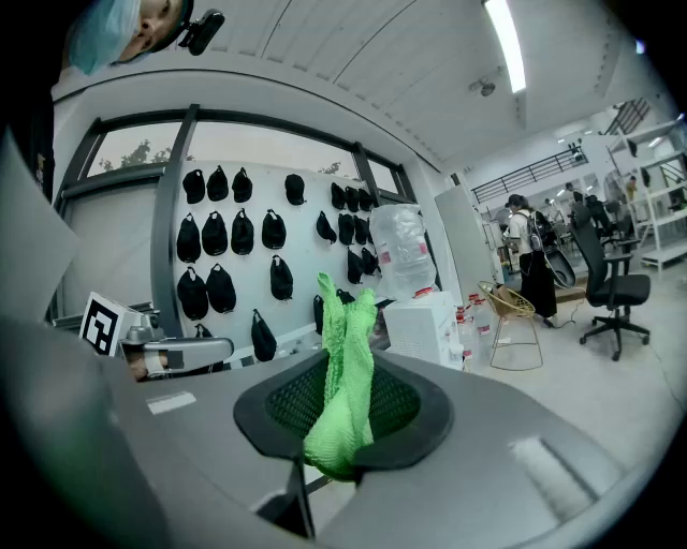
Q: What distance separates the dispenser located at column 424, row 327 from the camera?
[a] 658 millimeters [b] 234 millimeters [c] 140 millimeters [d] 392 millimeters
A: [a]
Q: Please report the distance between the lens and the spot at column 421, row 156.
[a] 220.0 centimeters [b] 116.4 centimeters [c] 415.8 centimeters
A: [a]
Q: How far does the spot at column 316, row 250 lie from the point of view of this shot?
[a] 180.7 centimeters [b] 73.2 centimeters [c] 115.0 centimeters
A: [c]
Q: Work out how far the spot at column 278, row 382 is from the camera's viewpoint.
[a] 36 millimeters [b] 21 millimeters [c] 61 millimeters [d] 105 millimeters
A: [c]
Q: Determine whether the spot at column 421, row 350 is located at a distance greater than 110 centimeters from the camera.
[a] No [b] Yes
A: [a]
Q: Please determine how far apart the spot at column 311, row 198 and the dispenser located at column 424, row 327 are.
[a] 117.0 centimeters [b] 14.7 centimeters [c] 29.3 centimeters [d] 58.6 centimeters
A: [a]
